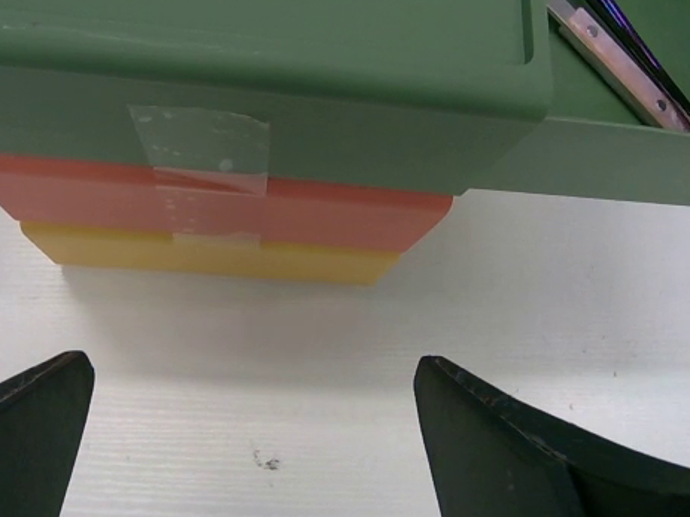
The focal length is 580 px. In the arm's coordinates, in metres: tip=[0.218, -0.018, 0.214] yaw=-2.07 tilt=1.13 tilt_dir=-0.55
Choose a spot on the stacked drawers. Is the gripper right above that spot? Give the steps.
Stacked drawers: at (206, 23)
Spot straight below the gripper: (229, 411)
Error right in the image: about -0.015 m
Error up in the image: about 0.094 m
Image right, in the arm's axes = (cos(yaw), sin(yaw)) = (cos(-2.07), sin(-2.07)) = (-0.479, -0.878)
Image up, in the arm's axes = (-sin(yaw), cos(yaw)) = (0.878, -0.479)
Move = error right * image right + error up * image up = -0.015 * (-0.479, -0.878) + 0.094 * (0.878, -0.479) = (0.090, -0.032) m
Goal = tip + move = (0.218, -0.018) + (0.090, -0.032) = (0.308, -0.050) m
Length of the move = sqrt(0.090^2 + (-0.032)^2) = 0.096 m
Lined up (within 0.02 m)? 0.096 >= 0.02, so no
